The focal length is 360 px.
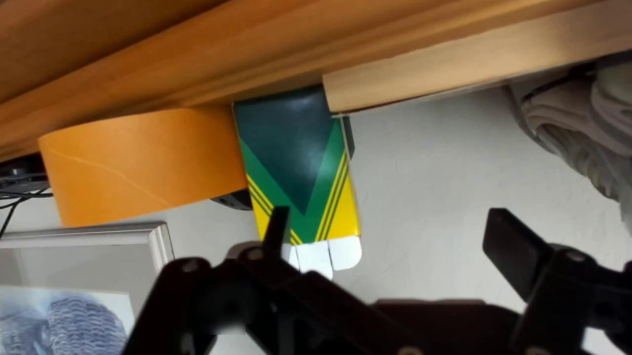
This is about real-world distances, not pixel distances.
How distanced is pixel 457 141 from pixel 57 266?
80.0cm

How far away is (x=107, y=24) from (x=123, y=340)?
2.211 ft

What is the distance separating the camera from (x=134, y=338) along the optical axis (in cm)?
8.1

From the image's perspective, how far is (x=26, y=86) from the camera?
23.6 centimetres

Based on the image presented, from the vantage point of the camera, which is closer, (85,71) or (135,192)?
(135,192)

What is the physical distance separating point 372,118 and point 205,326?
321 millimetres

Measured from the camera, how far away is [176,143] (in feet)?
0.588

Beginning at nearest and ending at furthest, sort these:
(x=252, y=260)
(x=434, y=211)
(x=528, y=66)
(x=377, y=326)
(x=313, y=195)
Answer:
(x=377, y=326) < (x=252, y=260) < (x=528, y=66) < (x=313, y=195) < (x=434, y=211)

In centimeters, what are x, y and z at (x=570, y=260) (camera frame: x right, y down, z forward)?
(7.7, 2.5, 11.1)

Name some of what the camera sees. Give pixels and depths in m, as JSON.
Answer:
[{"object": "crayon box", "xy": [296, 162], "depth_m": 0.197}, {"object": "desk", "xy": [197, 64], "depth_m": 0.156}]

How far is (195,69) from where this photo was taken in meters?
0.158

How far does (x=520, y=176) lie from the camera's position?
0.347 metres

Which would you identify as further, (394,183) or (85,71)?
(394,183)

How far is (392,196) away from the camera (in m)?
0.404

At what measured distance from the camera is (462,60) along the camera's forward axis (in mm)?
143

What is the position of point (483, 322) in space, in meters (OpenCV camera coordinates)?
(0.040, 0.035, 0.088)

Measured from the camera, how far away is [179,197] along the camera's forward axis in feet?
0.590

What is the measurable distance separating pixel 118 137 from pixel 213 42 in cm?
6.6
